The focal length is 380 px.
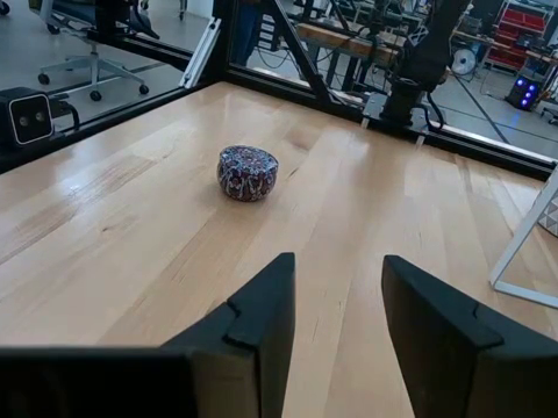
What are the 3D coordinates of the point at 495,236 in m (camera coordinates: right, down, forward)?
(0.264, 0.033, 0.442)

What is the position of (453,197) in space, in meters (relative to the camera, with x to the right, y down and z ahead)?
(0.243, -0.015, 0.509)

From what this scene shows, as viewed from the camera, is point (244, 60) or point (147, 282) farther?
point (244, 60)

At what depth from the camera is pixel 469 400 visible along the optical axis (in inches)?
2.33

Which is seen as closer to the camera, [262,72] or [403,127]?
[403,127]

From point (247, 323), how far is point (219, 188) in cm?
34.7

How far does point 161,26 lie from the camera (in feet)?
11.121

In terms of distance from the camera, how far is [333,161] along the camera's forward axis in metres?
0.529

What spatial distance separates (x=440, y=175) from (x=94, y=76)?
2702 mm

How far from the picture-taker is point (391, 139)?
0.659 meters

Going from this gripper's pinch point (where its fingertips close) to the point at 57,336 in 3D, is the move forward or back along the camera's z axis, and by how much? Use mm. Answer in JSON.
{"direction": "forward", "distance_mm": 122}

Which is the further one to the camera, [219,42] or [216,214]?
[219,42]

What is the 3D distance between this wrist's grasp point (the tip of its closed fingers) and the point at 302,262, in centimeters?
22.4

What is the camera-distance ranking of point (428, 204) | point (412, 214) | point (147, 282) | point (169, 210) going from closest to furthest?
point (147, 282) → point (169, 210) → point (412, 214) → point (428, 204)

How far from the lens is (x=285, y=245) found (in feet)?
1.137

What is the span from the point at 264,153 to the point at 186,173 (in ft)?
0.291

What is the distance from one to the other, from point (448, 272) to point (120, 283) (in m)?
0.290

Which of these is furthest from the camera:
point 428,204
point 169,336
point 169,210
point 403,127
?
point 403,127

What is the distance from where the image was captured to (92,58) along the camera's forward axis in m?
2.666

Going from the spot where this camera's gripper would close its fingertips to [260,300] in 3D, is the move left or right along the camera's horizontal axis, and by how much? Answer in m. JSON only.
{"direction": "left", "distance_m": 0.022}

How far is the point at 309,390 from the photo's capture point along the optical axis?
22.9 centimetres

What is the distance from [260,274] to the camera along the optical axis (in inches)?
3.56

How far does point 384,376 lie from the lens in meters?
0.246

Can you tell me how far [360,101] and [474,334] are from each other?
74.4 cm

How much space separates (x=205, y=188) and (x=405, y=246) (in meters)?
0.216

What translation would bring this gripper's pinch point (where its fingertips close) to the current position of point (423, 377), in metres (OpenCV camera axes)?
(0.011, 0.017, -0.032)

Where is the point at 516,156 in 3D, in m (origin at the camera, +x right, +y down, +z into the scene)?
(0.447, -0.100, 0.678)
